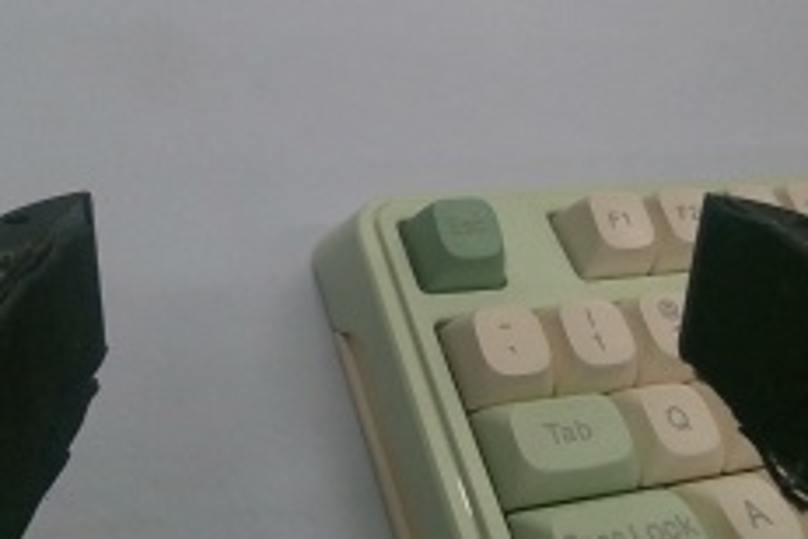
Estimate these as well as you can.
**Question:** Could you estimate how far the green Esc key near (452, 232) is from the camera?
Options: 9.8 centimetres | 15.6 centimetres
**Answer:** 15.6 centimetres

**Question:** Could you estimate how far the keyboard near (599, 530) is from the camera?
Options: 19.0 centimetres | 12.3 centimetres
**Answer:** 12.3 centimetres

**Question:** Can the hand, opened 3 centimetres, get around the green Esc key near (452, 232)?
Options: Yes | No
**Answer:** Yes

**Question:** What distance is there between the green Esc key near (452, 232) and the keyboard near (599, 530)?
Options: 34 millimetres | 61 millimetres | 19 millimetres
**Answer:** 61 millimetres

